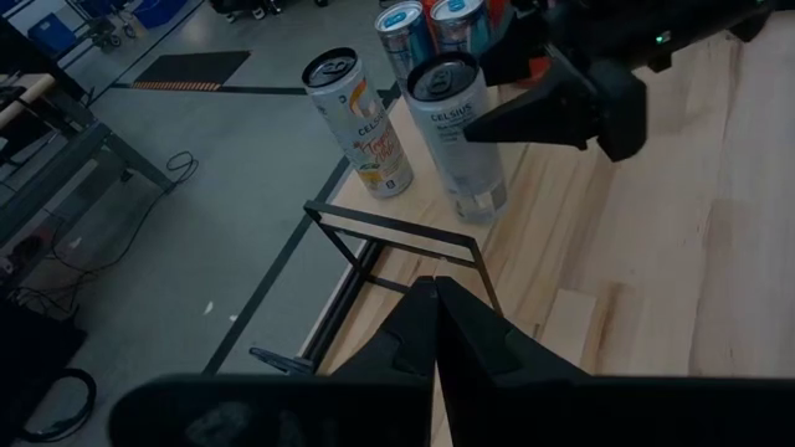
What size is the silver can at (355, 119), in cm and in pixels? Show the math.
Actual span ~ 15.7 cm
Edges: (323, 54), (393, 196)
Span in pixels = sqrt((393 - 323)**2 + (196 - 54)**2) = 158 px
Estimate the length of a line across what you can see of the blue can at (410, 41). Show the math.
Actual span ~ 4.7 cm
Edges: (387, 52), (429, 34)
Span in pixels = sqrt((429 - 387)**2 + (52 - 34)**2) = 46 px
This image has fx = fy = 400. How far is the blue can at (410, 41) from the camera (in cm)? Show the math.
Distance = focal length * actual span / span in pixels = 400 * 4.7 / 46 = 40.9 cm
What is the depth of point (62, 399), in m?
1.768
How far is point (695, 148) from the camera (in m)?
0.522
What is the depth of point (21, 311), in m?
1.772
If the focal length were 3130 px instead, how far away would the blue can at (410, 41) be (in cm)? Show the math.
Distance = focal length * actual span / span in pixels = 3130 * 4.7 / 46 = 319.8 cm
